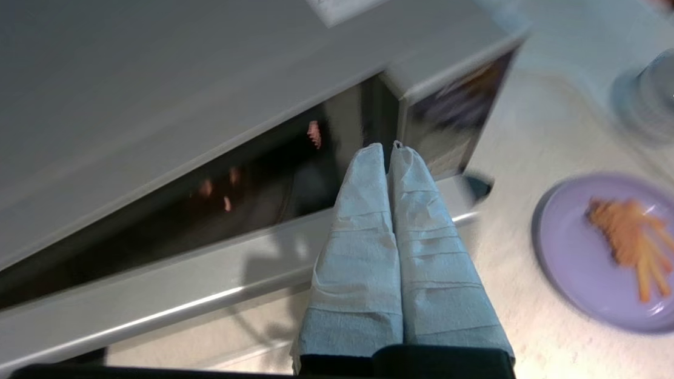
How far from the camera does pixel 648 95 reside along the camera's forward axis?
0.482 metres

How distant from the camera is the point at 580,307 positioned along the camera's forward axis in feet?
1.421

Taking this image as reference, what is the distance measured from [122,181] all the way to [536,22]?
0.622 meters

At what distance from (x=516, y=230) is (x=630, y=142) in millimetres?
214

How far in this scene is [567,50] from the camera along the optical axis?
571 millimetres

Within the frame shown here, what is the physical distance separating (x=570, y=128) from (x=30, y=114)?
59.3 cm

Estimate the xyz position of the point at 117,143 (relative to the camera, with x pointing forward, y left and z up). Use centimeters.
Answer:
(24.0, 13.3, 2.8)

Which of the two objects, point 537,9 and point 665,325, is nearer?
point 665,325

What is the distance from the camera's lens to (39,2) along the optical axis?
303 mm

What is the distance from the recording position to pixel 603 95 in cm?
54.6

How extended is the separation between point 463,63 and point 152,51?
0.207 meters

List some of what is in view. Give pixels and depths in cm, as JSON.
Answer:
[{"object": "plate", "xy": [569, 264], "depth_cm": 45.6}]

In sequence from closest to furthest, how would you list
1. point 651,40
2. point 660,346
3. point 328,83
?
point 328,83, point 660,346, point 651,40

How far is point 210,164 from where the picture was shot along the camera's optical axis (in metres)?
0.233

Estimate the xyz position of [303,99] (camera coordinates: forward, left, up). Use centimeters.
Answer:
(23.7, 2.0, 5.5)

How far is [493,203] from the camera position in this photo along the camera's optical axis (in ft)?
1.646

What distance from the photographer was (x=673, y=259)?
1.480ft

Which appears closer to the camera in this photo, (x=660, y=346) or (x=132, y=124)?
(x=132, y=124)
